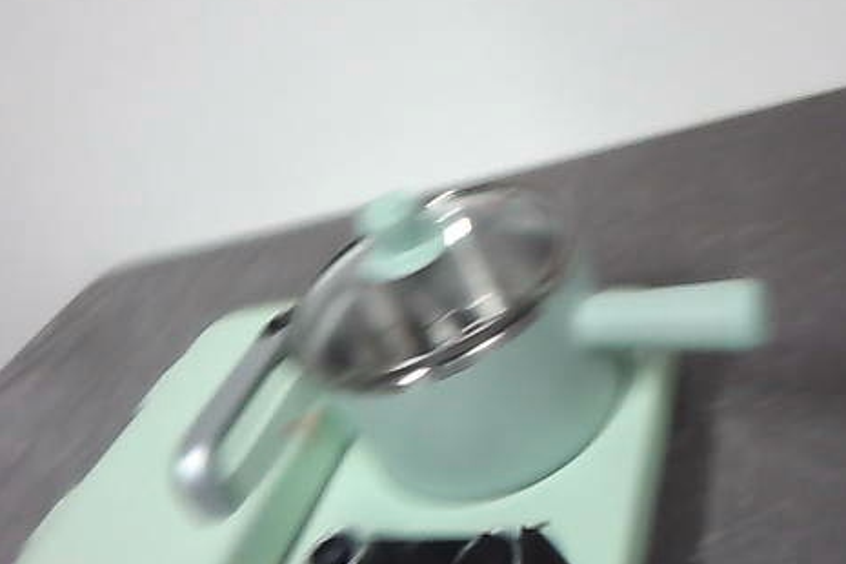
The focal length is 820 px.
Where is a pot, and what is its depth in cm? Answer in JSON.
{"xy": [461, 337], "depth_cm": 35.7}
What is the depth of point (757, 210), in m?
0.599
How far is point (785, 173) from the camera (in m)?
0.623
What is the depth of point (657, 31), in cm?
70.1
